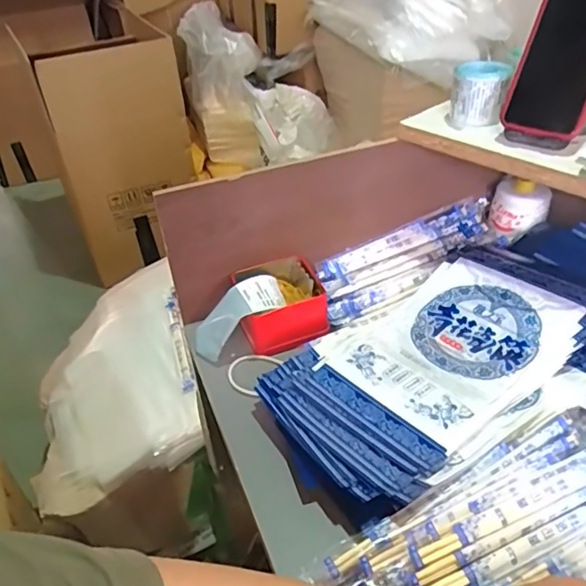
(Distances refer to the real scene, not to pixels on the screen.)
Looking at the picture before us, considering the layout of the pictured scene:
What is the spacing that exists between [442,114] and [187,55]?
142.7cm

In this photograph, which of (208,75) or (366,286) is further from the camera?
(208,75)

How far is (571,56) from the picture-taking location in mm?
547

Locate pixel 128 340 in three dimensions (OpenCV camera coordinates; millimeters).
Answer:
(-283, 81, 938)

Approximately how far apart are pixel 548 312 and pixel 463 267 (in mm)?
110

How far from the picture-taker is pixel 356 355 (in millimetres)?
559

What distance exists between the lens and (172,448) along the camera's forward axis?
0.813 meters

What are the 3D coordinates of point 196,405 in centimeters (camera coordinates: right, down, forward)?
(-14.8, 17.2, 83.2)

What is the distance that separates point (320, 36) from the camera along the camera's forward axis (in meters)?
1.551

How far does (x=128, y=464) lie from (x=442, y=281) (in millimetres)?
525

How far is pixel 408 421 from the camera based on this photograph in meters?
0.492

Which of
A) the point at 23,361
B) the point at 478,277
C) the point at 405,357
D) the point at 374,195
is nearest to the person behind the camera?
the point at 405,357

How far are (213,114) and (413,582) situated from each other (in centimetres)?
155.9

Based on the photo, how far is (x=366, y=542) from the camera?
42.4 centimetres

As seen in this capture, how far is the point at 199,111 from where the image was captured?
1718 mm

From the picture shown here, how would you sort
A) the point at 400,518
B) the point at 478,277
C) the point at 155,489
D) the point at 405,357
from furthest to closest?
the point at 155,489
the point at 478,277
the point at 405,357
the point at 400,518

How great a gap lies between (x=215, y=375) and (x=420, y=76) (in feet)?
2.962

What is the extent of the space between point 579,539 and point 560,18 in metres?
0.482

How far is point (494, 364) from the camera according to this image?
0.548 metres

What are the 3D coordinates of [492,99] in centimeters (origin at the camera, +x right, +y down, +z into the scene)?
(21.8, -21.2, 61.2)

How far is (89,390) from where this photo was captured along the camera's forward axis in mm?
922

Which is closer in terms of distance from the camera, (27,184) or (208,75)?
(208,75)
